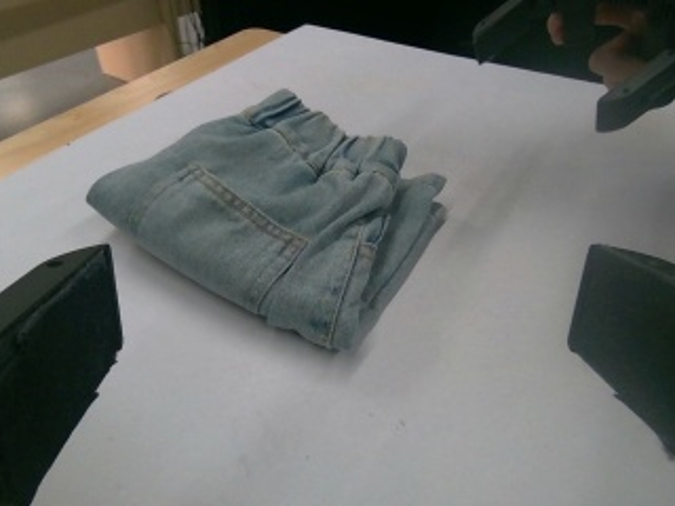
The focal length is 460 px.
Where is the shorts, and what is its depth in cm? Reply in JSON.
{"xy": [271, 230], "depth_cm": 26.7}
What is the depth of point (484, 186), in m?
0.365
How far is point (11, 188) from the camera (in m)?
0.372
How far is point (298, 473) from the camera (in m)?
0.208
